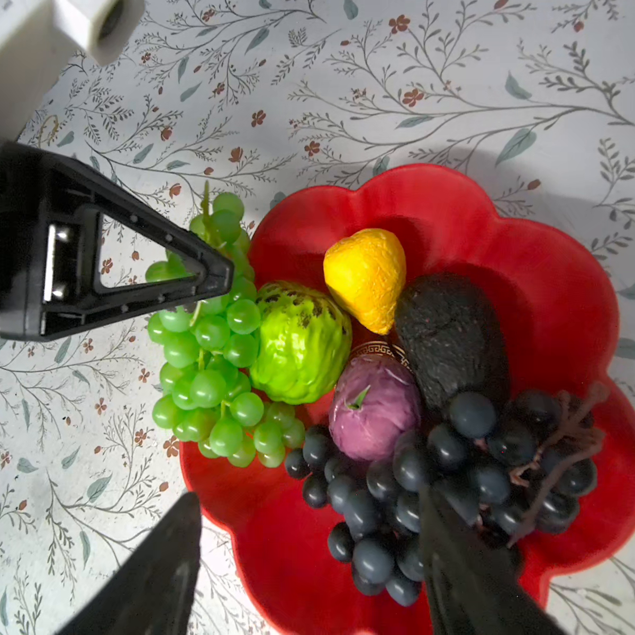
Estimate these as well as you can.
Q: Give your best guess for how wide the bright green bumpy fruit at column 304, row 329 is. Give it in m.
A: 0.05 meters.
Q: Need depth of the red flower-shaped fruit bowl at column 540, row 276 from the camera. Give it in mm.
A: 192 millimeters.
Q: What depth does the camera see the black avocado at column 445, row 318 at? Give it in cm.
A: 19 centimeters.
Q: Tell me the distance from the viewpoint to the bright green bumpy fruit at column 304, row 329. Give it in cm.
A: 20 centimeters.
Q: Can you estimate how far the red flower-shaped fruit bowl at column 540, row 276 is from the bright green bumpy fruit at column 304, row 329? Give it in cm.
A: 13 centimeters.
